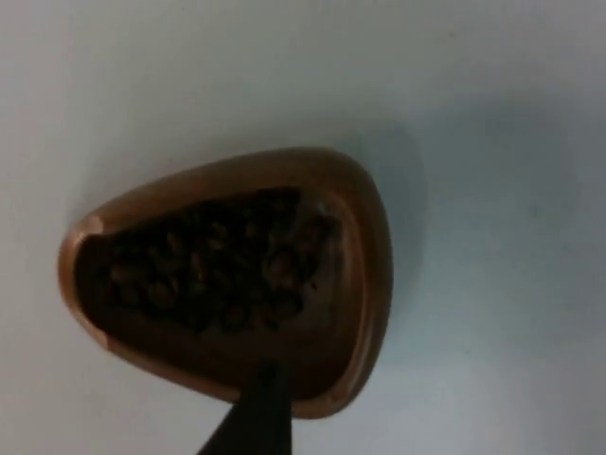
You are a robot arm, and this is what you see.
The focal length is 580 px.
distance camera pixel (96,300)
6.5 inches.
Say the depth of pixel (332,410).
6.2 inches.
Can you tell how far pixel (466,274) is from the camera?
6.7 inches.
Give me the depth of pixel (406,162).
6.5 inches.
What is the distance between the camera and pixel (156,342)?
6.5 inches.
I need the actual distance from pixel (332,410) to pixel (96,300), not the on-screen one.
2.9 inches.
